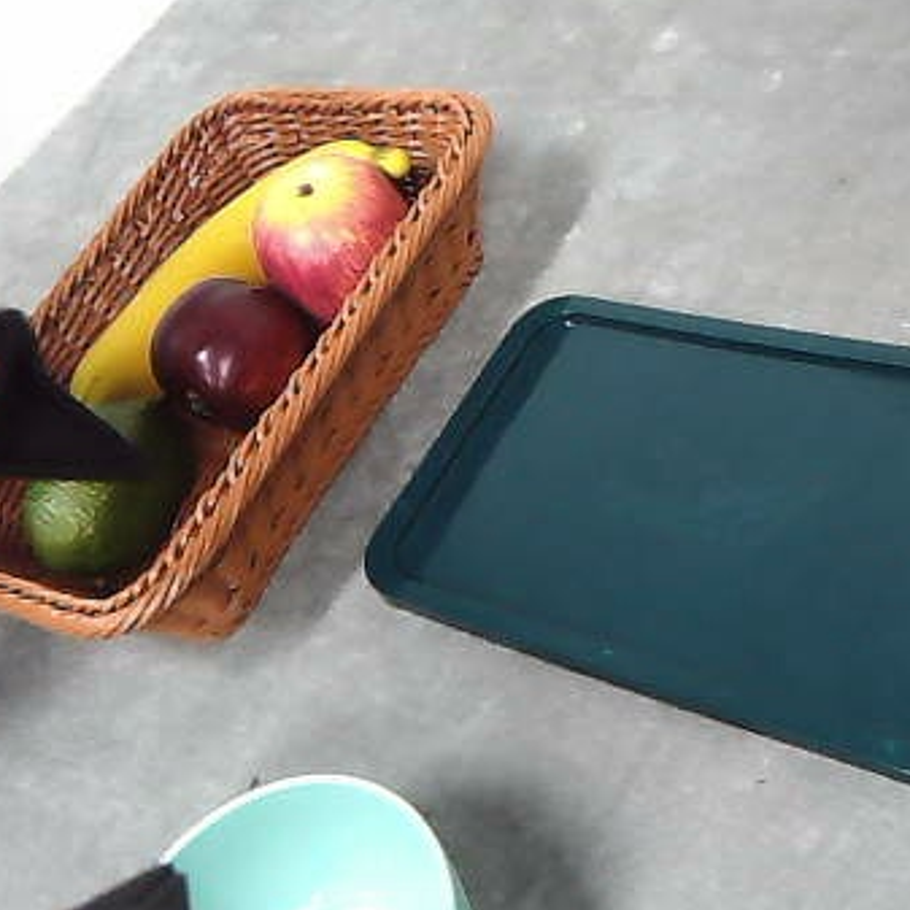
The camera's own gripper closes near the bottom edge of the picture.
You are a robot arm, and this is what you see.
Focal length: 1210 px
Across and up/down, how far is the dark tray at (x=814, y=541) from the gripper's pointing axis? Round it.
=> Right 6 cm, down 6 cm.
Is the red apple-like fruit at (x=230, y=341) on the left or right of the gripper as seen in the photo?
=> Left.
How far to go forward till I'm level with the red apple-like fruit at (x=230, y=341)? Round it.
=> Approx. 41 cm.
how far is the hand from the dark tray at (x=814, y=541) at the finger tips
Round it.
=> Approx. 32 cm.
